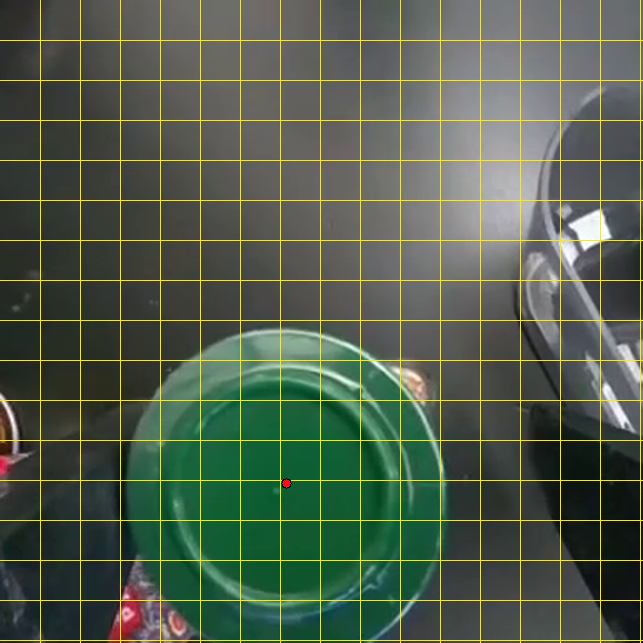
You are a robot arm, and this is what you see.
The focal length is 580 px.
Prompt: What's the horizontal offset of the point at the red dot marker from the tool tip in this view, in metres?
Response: 0.011 meters to the left.

